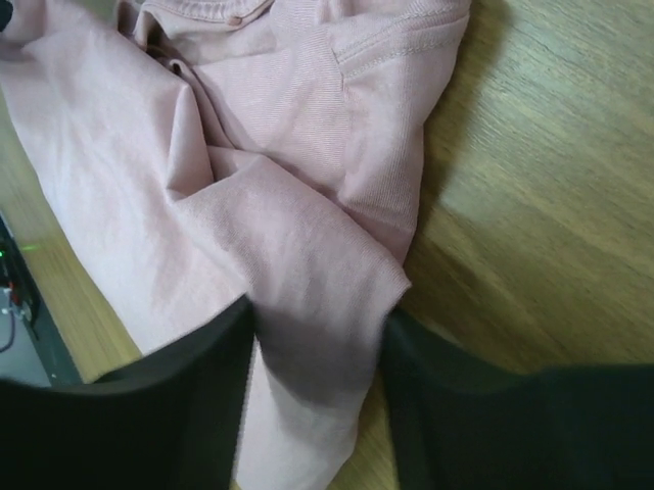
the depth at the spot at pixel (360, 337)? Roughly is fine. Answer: It's roughly 0.13 metres from the lens.
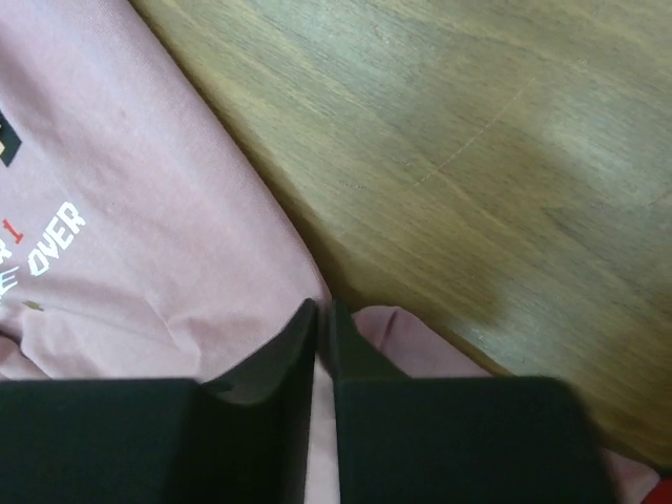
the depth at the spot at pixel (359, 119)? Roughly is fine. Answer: It's roughly 0.14 metres from the lens.
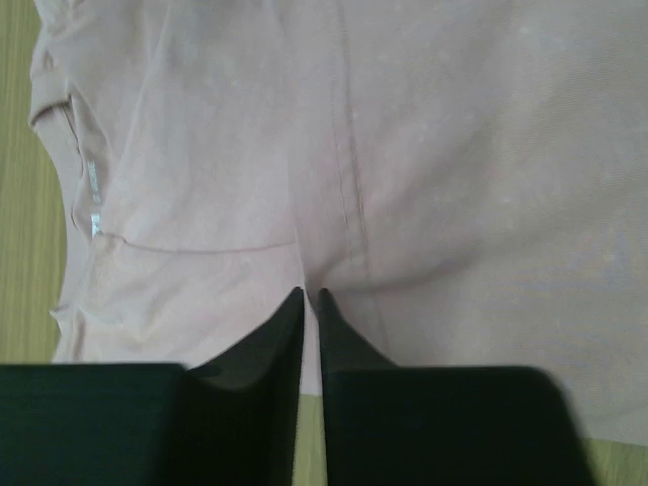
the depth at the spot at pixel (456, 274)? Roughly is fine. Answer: It's roughly 0.16 metres from the lens.
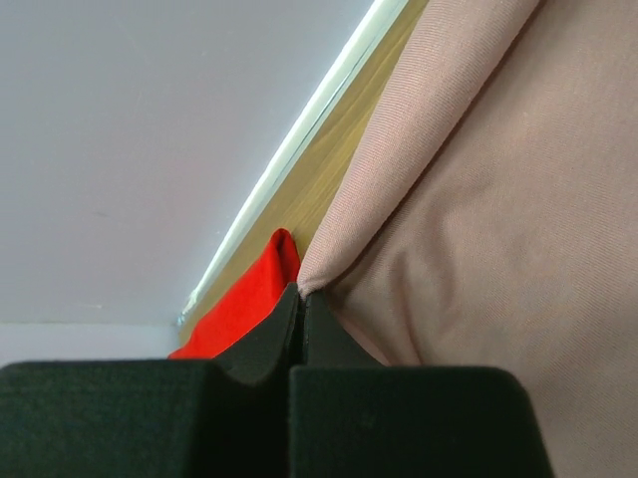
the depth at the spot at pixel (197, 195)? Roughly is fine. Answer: It's roughly 0.39 metres from the lens.
